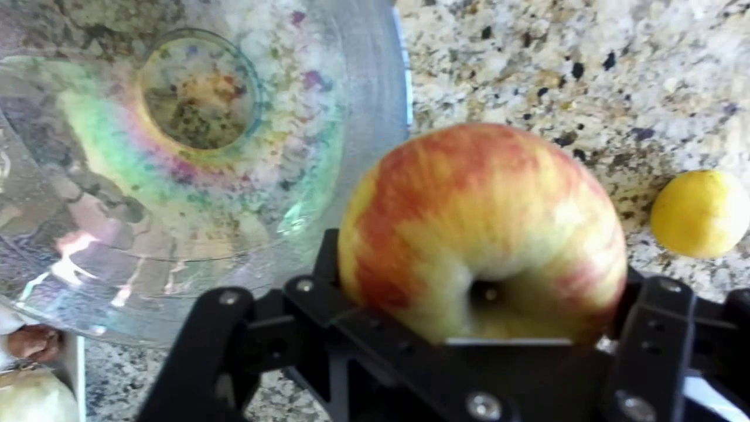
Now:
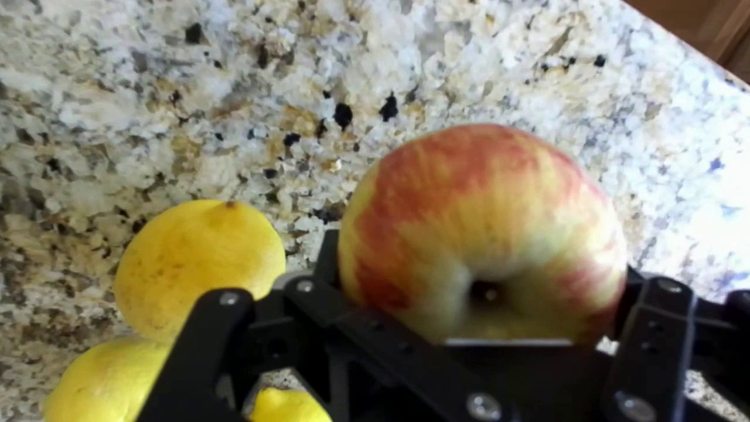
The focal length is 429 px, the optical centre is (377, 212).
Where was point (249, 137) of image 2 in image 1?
[515, 94]
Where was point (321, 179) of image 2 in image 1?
[561, 116]
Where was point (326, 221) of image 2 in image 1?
[562, 146]
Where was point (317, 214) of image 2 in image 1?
[557, 141]
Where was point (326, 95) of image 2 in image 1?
[566, 58]
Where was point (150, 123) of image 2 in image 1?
[455, 93]
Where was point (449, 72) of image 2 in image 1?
[653, 29]
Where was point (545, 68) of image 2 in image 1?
[726, 15]
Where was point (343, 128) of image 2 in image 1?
[577, 79]
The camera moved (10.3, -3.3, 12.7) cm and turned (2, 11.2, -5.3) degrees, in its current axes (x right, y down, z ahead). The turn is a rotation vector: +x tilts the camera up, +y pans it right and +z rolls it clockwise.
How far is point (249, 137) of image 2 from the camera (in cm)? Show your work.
In image 1: (515, 94)
Lens distortion: small
Corrected for the turn = (515, 94) rotated by (-2, -11.2, 5.3) degrees = (435, 123)
Disparity in x = 435 - 249 = 186 px
Pixels from centre = 435 - 377 = 58 px
Depth = (focal length · move right - pixels from centre · move ahead) / disparity = (429 · 10.3 - 58 · 12.7) / 186 = (4418.7 - 736.6) / 186 = 3682.1 / 186 = 19.8 cm
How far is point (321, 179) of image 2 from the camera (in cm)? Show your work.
In image 1: (561, 116)
Lens distortion: small
Corrected for the turn = (561, 116) rotated by (-2, -11.2, 5.3) degrees = (474, 150)
Disparity in x = 474 - 321 = 153 px
Pixels from centre = 474 - 377 = 97 px
Depth = (focal length · move right - pixels from centre · move ahead) / disparity = (429 · 10.3 - 97 · 12.7) / 153 = (4418.7 - 1231.9) / 153 = 3186.8 / 153 = 20.8 cm
